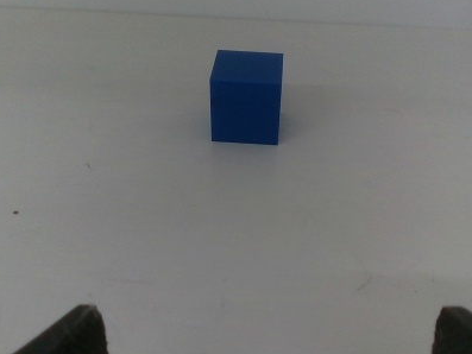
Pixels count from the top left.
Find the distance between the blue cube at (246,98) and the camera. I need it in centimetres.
38.5 centimetres.
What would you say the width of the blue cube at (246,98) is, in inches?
2.0 inches.
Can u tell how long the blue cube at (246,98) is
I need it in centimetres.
7.2 centimetres.
